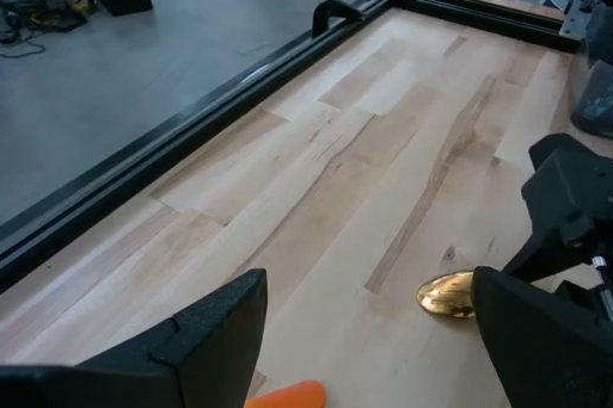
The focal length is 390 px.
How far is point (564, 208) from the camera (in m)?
0.19
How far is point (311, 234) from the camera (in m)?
0.34
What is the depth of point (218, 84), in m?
2.24
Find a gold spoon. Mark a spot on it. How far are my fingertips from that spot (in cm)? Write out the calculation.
Where the fingertips would meet: at (371, 284), depth ≈ 11.0 cm
Gold spoon: at (445, 291), depth ≈ 29.7 cm
Ahead = object depth - fingertip depth = 29.7 - 11.0 = 18.7 cm
Right of the fingertips ≈ 7.4 cm
Down from the fingertips ≈ 3.9 cm
Straight-line distance = √(ahead² + right² + down²) = √(18.7² + 7.4² + 3.9²) = 20.5 cm
